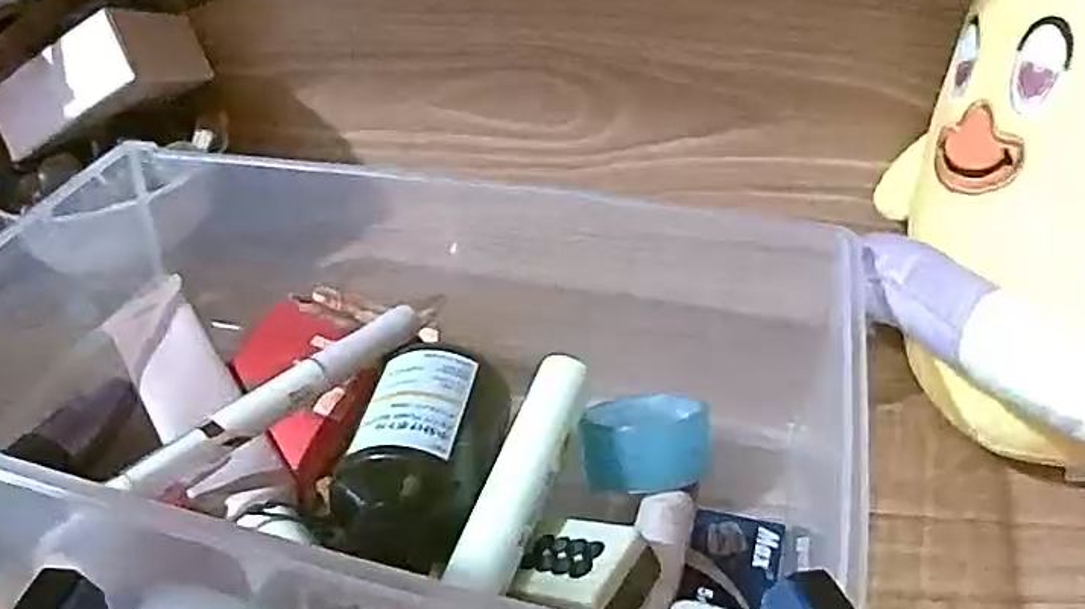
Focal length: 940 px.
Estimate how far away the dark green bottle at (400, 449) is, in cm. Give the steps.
True size: about 3.6 cm
Edge pixels: (356, 428), (481, 488)
Size in pixels = sqrt((481 - 356)^2 + (488 - 428)^2) = 139 px
Distance from the camera = focal length * true size / size in pixels = 940 * 3.6 / 139 = 24.3 cm
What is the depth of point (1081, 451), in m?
0.22
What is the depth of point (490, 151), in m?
0.40
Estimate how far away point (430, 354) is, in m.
0.27
